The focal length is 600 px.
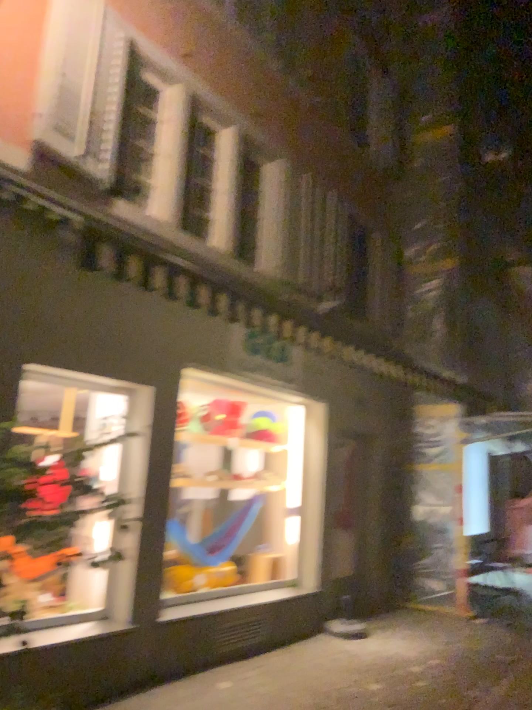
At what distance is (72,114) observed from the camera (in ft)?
13.6

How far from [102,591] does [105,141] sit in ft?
10.4

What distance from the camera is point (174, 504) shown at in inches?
183

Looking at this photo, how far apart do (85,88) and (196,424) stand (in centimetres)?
261

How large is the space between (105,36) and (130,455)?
299cm

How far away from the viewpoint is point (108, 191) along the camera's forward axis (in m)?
4.37

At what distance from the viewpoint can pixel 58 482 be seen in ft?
8.63

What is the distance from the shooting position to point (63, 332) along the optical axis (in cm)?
417

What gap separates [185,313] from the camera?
4727mm

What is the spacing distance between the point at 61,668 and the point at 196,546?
4.30ft

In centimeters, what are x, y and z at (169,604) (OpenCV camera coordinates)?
(-72, 193, 447)

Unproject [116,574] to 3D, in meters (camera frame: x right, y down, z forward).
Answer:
(-1.05, 1.61, 4.22)

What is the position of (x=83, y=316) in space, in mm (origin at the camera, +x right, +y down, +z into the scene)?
(-1298, -222, 4254)

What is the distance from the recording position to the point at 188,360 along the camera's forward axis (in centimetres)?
480

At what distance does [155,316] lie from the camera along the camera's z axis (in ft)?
15.1

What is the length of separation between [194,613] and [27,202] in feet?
10.6

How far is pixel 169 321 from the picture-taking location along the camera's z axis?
4.68 metres
